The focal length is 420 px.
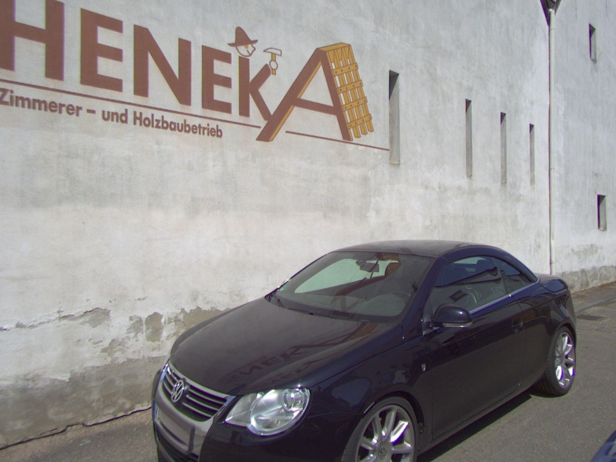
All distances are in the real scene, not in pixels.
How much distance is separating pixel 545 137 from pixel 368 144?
5.60 meters

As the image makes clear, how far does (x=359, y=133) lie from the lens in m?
5.28

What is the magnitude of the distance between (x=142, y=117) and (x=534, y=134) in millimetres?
8046

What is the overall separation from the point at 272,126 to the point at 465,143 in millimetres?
3874

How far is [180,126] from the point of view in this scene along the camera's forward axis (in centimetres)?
380

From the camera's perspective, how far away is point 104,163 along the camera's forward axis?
3334 mm

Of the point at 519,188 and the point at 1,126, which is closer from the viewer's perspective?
the point at 1,126

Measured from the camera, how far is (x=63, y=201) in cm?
314

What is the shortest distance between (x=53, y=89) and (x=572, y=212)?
34.6 ft

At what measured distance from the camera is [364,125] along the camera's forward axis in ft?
17.4

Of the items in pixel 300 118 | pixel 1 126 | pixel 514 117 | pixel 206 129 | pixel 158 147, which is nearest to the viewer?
pixel 1 126

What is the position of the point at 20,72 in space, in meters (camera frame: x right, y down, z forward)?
(-2.10, -1.11, 2.97)

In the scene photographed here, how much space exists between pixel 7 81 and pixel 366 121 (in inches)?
149

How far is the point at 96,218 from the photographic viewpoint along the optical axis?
3.27 m

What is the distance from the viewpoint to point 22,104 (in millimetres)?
2952

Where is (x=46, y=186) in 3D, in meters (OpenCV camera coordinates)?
(-1.96, -0.32, 3.07)

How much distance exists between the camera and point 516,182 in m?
8.06

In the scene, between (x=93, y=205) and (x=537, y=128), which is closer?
(x=93, y=205)

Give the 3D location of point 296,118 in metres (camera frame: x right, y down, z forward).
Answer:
(-0.13, -1.21, 4.66)

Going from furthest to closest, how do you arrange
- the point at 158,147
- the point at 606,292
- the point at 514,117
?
the point at 606,292 > the point at 514,117 > the point at 158,147

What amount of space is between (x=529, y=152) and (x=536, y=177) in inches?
22.2

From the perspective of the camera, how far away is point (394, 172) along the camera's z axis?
18.8ft

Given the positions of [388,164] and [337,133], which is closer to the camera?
[337,133]
